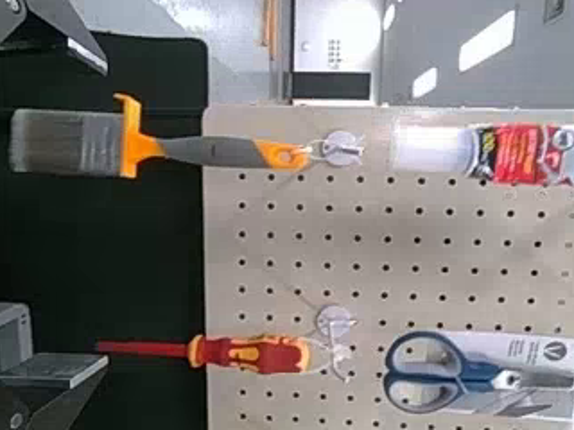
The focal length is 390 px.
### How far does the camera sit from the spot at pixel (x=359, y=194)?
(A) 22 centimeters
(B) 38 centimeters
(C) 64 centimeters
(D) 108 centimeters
(B)

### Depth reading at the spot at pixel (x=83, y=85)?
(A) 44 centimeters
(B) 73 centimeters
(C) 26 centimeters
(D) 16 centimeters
(A)

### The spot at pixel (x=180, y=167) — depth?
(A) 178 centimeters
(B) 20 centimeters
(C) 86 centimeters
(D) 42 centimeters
(D)

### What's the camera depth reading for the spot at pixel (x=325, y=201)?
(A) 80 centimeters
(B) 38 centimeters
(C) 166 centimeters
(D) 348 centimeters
(B)

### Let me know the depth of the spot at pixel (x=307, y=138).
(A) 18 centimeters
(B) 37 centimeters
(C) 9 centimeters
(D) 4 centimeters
(B)

